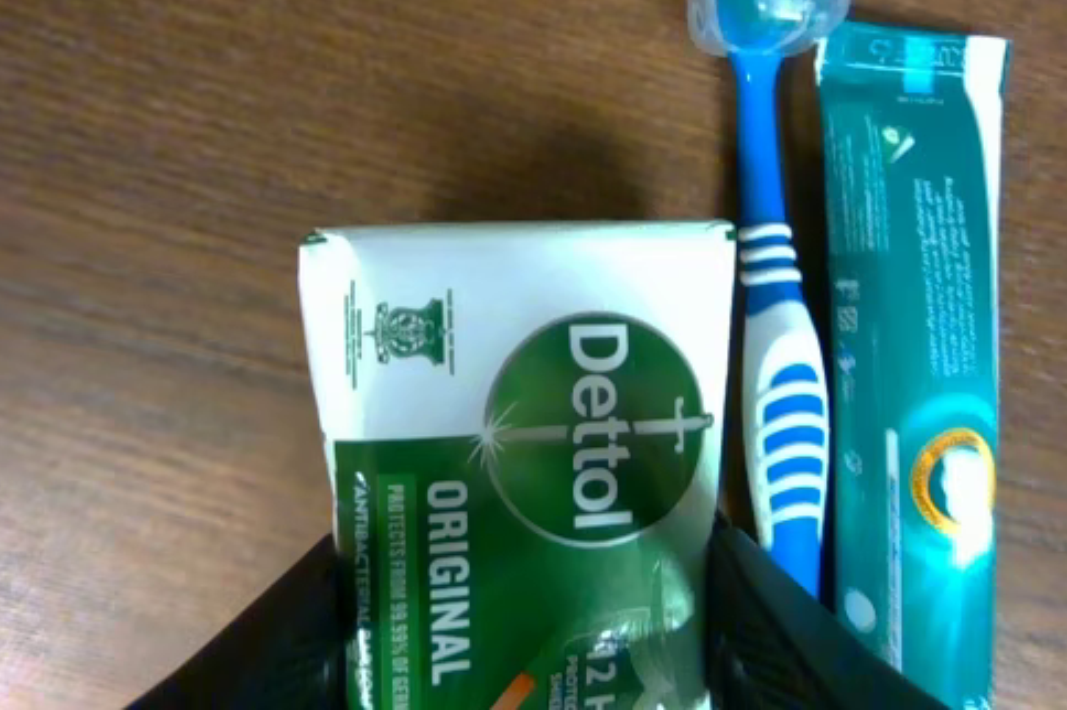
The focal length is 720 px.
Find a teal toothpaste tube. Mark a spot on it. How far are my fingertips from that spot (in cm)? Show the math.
Where the fingertips would meet: at (531, 568), depth: about 9.5 cm
Teal toothpaste tube: at (907, 82), depth: about 11.1 cm
Forward = object depth - fingertip depth = 11.1 - 9.5 = 1.6 cm
Right of the fingertips: about 5.8 cm
Down from the fingertips: about -7.0 cm
Straight-line distance = sqrt(forward^2 + right^2 + down^2) = sqrt(1.6^2 + 5.8^2 + (-7.0)^2) = 9.2 cm
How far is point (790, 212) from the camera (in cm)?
11.9
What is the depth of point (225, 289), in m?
0.118
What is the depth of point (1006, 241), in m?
0.122
